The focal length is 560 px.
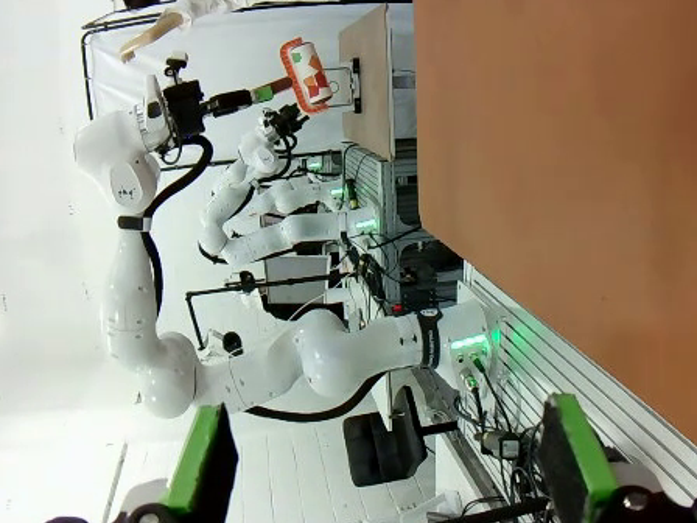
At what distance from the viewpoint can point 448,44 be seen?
3.393ft

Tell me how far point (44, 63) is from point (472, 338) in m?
3.613

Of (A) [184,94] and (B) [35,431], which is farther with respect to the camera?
(B) [35,431]

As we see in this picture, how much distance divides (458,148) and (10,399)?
4.194 metres

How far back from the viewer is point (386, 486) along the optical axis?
3204 mm

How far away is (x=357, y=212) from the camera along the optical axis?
7.316 ft

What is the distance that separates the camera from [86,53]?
3054 mm

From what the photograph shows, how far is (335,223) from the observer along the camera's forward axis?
2.208m

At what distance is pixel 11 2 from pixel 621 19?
13.421 ft

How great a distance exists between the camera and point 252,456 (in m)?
3.453

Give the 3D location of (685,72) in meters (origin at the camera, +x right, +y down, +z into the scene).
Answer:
(0.294, -0.171, 0.416)

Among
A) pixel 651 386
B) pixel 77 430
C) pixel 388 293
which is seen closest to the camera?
pixel 651 386

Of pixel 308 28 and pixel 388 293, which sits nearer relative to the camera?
pixel 388 293

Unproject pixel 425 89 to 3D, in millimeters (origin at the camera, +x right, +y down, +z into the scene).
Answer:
(165, -379, 1193)

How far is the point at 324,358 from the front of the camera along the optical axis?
1078 mm

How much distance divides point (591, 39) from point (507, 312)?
1.997 ft

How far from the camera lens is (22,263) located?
12.385 feet

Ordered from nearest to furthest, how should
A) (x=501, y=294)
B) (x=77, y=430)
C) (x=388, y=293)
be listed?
(x=501, y=294), (x=388, y=293), (x=77, y=430)

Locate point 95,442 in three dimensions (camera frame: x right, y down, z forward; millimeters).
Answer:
(-1757, 1224, 3475)

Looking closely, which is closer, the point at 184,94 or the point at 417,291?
the point at 184,94

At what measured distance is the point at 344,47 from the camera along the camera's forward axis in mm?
2554

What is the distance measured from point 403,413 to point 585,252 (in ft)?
8.072

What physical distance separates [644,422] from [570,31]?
1.655 feet
